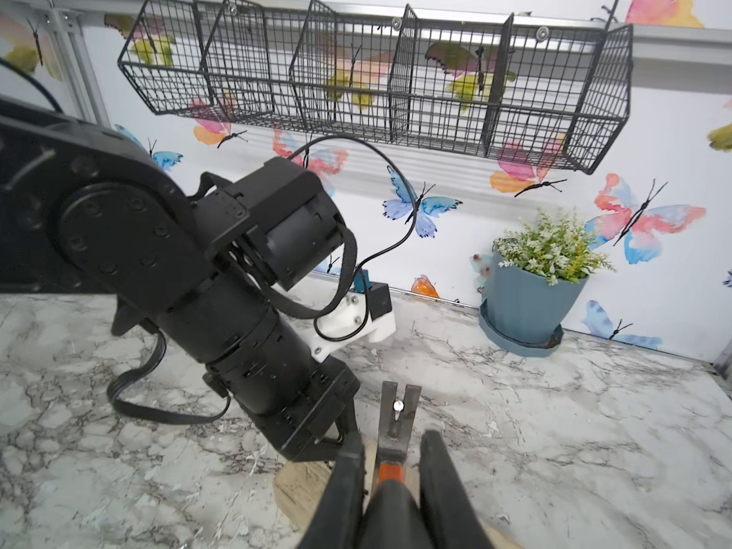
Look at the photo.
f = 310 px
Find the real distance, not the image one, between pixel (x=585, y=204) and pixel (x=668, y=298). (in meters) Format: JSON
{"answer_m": 0.204}
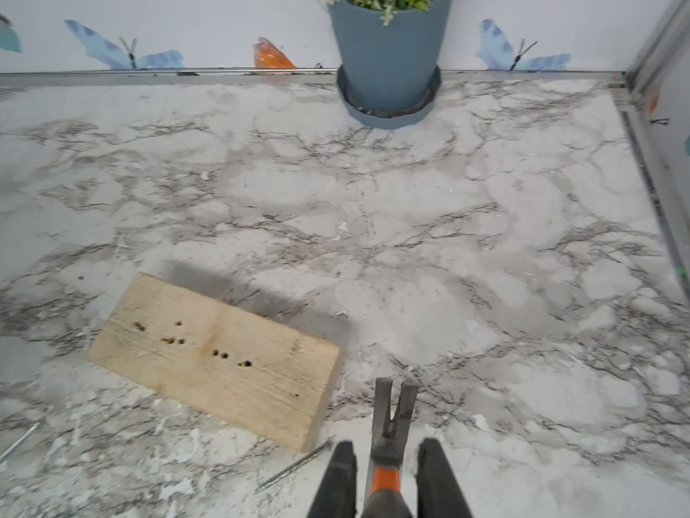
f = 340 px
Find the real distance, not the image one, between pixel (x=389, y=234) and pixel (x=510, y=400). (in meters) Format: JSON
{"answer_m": 0.189}
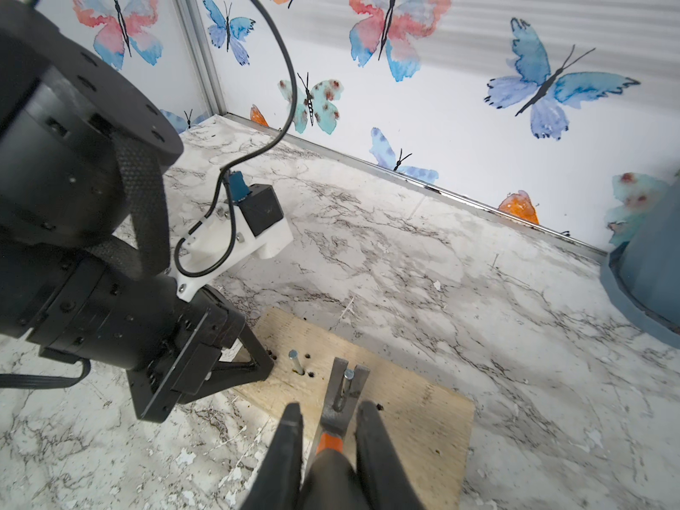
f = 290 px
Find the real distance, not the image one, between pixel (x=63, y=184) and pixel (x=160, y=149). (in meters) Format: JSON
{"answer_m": 0.034}
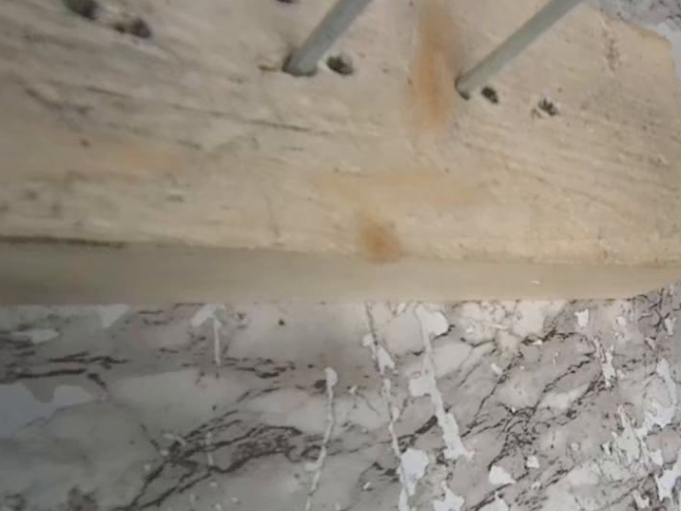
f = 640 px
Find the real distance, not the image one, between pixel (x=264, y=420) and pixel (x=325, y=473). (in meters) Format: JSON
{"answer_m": 0.019}
